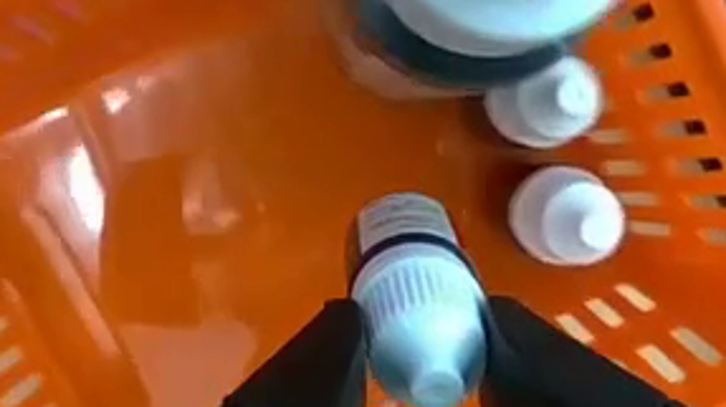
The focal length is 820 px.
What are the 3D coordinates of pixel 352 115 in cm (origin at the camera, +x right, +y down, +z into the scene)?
(-0.2, -1.9, 17.7)

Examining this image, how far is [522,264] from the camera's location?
17.9 centimetres

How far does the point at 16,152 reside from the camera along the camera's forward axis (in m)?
0.17

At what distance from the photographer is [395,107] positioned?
177 millimetres

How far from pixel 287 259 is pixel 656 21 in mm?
89

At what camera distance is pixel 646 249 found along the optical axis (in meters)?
0.17

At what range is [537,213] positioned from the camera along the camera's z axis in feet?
0.46

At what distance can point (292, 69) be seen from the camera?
0.573 ft

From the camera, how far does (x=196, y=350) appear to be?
0.592ft

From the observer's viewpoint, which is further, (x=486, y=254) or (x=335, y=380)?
(x=486, y=254)

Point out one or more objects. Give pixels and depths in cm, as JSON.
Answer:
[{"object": "small bottle", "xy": [416, 289], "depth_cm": 10.1}, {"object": "orange basket", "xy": [36, 259], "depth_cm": 17.6}]

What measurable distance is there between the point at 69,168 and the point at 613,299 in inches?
4.65

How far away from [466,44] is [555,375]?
0.117 feet

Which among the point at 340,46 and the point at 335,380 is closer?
the point at 335,380

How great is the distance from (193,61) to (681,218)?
0.10 metres

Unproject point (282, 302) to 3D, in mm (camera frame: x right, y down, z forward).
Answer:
(-18, 21, 180)

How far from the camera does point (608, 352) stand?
0.16 m

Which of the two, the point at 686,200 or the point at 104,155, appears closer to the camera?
the point at 686,200
